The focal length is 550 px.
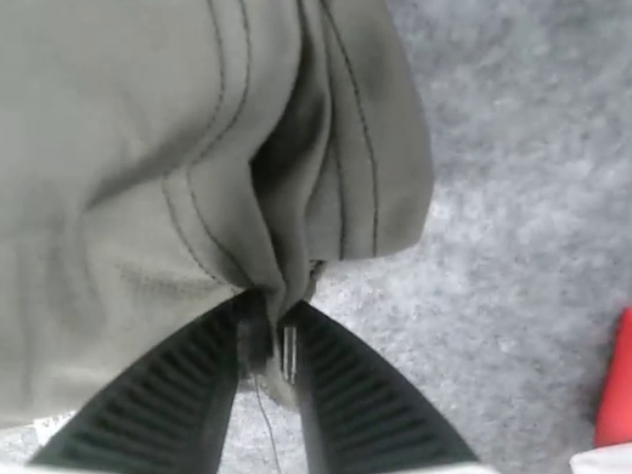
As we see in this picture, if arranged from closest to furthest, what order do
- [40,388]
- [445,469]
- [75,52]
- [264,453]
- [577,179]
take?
1. [445,469]
2. [75,52]
3. [577,179]
4. [40,388]
5. [264,453]

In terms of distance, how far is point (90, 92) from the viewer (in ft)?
0.427

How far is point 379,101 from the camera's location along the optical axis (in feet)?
0.421

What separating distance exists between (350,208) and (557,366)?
92 millimetres

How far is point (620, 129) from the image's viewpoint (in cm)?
14.0

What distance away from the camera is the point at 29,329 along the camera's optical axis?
163 millimetres

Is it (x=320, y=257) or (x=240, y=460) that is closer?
(x=320, y=257)

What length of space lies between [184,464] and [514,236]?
110 millimetres

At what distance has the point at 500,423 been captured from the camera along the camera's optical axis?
0.192 m

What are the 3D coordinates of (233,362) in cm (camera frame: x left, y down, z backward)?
(1.7, 2.6, -11.5)

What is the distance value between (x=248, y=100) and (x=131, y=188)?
0.132 ft

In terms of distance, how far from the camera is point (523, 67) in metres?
0.133

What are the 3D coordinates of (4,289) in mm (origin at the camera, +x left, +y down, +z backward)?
(90, 15, -157)

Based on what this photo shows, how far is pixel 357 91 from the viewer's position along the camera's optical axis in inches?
5.01

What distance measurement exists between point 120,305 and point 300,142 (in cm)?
7.3

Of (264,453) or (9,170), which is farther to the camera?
(264,453)

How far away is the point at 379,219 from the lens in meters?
0.142

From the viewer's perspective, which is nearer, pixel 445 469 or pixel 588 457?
pixel 445 469

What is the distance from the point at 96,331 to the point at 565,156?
0.140m

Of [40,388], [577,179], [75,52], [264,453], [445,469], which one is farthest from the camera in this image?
[264,453]

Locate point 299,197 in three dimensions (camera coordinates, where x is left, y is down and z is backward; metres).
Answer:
(0.004, -0.010, -0.135)

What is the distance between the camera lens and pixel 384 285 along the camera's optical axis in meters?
0.165
